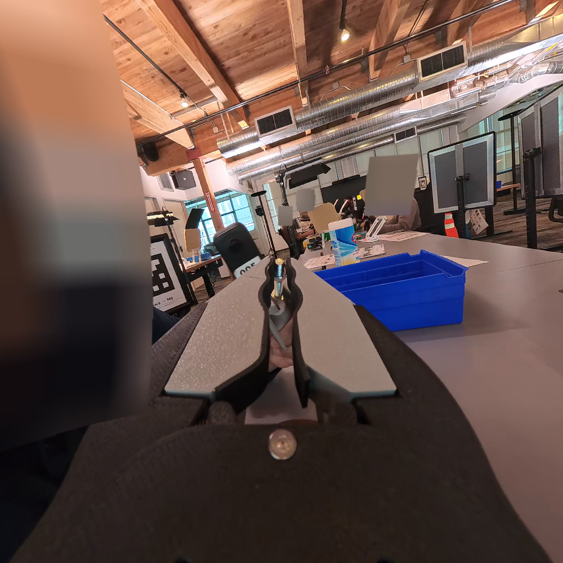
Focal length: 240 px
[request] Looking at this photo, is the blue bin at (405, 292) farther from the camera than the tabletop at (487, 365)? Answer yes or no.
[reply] yes
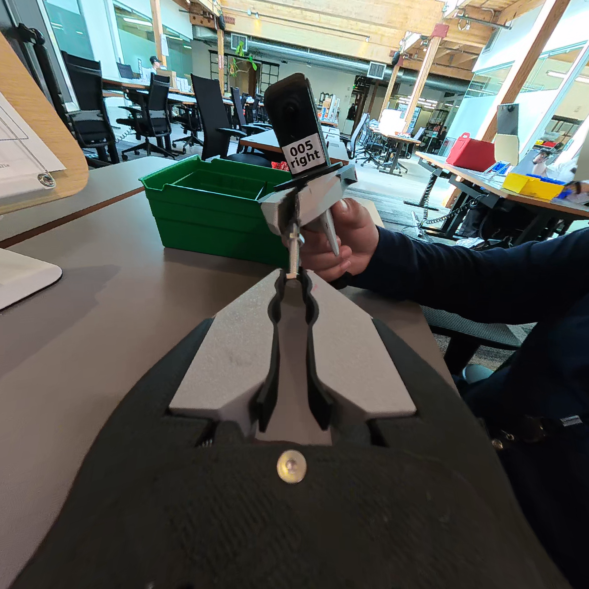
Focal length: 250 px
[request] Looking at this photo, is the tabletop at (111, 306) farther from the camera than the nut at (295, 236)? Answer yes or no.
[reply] yes
